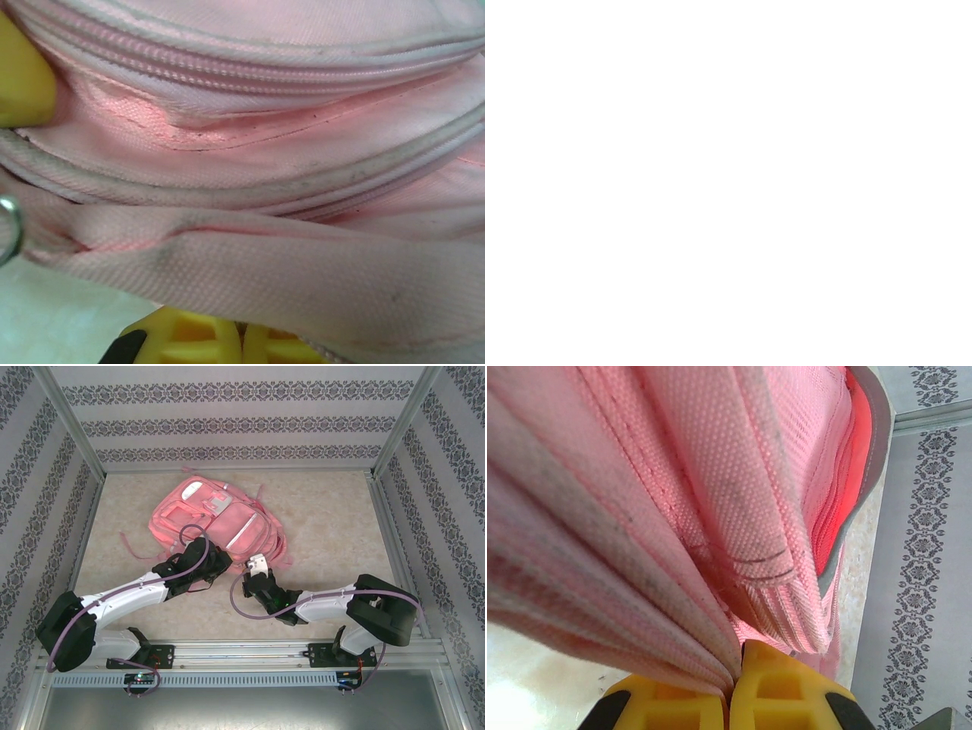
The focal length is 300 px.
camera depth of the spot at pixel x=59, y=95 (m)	0.071
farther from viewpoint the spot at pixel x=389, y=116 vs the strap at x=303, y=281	spot at pixel x=389, y=116
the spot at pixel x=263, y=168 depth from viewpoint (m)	0.077
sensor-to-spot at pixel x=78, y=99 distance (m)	0.074
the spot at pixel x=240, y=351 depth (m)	0.063
